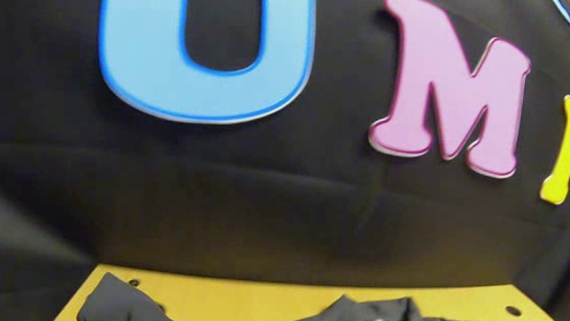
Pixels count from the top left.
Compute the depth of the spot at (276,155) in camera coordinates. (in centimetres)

approx. 48 cm

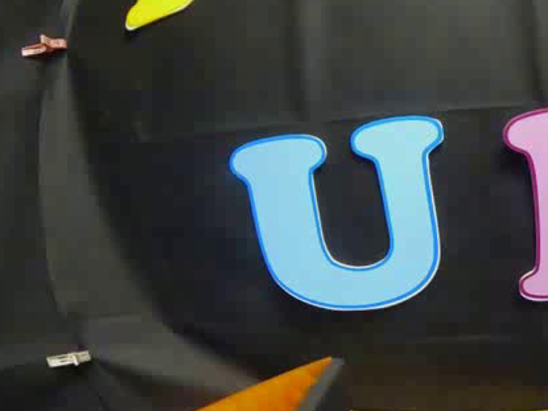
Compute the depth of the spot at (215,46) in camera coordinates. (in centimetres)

approx. 67 cm

